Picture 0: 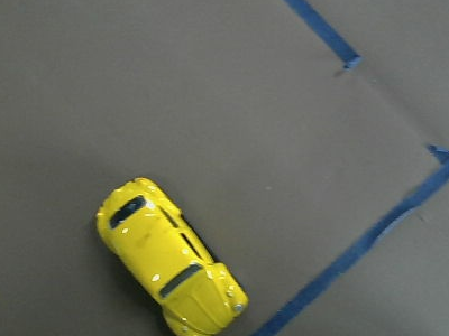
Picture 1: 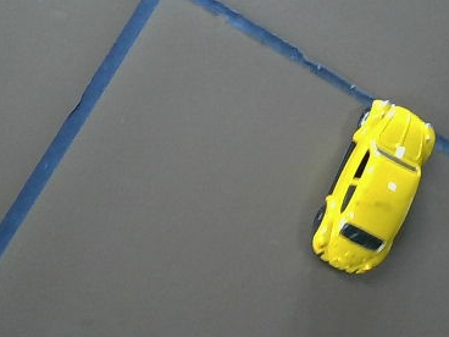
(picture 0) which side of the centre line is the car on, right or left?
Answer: left
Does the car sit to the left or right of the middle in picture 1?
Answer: right
